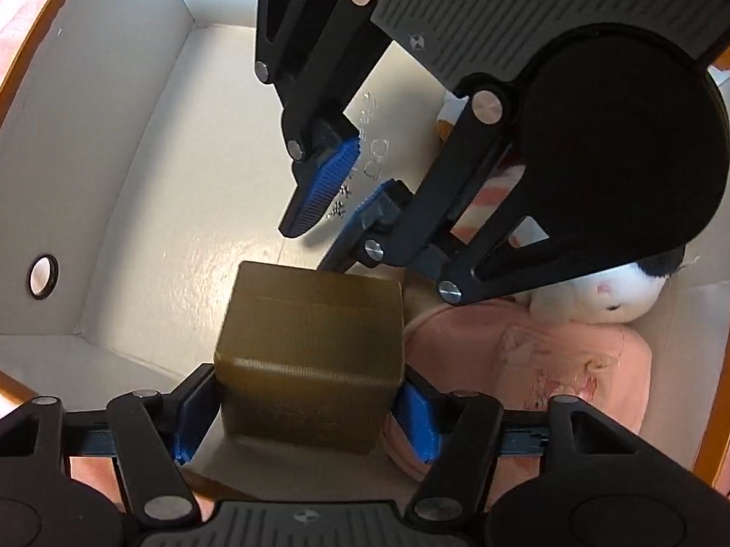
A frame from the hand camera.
### What would you say the width of the small gold box is? Report lengths in cm. A rough figure will do. Reply in plain English.
5 centimeters wide.

### Say the depth of the small gold box. Report lengths in cm. A rough figure will do. Reply in plain English.
It's about 13 centimeters away.

